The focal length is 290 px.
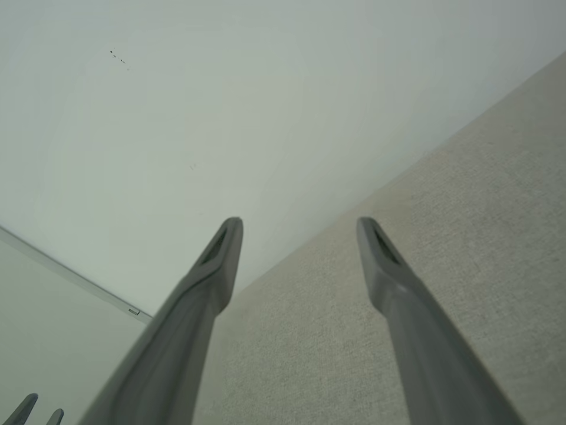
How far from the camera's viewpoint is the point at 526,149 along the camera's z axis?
0.259m

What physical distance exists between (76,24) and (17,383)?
0.893 m

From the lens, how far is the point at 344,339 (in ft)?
0.917

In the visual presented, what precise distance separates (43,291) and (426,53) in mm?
1211

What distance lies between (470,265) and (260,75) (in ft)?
1.646

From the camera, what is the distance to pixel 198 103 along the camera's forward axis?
61.6cm

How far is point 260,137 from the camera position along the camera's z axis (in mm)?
633

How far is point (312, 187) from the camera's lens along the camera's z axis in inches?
26.68

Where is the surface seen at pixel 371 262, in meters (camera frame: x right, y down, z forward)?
(0.026, 0.015, 0.086)

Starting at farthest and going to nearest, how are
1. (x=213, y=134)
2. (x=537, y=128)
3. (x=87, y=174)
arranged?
1. (x=87, y=174)
2. (x=213, y=134)
3. (x=537, y=128)

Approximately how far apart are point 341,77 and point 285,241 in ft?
1.397

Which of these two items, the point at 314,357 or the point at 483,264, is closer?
the point at 483,264

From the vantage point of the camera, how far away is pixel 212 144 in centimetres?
66.3

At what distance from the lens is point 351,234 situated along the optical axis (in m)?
0.407

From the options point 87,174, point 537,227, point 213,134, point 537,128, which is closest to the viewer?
point 537,227

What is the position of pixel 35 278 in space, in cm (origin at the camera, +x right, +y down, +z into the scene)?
(-78.1, 20.9, 91.1)

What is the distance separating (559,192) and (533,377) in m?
0.142

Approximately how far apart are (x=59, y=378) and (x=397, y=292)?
1090 millimetres

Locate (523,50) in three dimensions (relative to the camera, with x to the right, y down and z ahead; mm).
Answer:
(417, -282, 461)

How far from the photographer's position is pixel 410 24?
475 mm

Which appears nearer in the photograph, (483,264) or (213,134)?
(483,264)

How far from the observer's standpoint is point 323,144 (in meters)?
0.617

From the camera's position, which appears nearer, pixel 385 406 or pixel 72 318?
pixel 385 406
